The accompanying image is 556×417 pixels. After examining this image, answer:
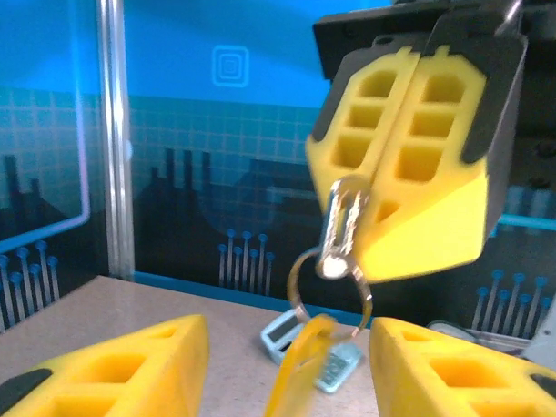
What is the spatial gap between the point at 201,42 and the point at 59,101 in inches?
11.25

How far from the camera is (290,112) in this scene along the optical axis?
68.2 centimetres

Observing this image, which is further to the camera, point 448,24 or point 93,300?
point 93,300

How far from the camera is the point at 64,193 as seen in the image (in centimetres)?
68.5

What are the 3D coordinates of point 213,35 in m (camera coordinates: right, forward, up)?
(-0.125, 0.683, 0.336)

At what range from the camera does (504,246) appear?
638 millimetres

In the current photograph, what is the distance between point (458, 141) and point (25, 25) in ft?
2.361

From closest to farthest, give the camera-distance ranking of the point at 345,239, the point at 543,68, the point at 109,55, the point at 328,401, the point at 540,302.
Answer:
1. the point at 345,239
2. the point at 543,68
3. the point at 328,401
4. the point at 540,302
5. the point at 109,55

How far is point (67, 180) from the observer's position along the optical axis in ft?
2.265

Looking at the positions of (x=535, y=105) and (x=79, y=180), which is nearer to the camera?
(x=535, y=105)

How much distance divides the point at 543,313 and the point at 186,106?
2.632 feet

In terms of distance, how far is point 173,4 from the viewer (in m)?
0.687

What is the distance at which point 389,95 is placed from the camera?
0.099 metres

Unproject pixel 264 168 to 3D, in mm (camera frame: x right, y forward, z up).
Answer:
(-28, 724, 81)

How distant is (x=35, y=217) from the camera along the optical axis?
24.95 inches

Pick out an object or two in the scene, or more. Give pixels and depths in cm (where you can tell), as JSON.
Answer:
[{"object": "keyring", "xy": [298, 366]}, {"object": "key", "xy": [342, 220], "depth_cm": 8.3}]

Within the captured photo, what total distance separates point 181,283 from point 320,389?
0.437m

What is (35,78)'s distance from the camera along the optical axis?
597mm
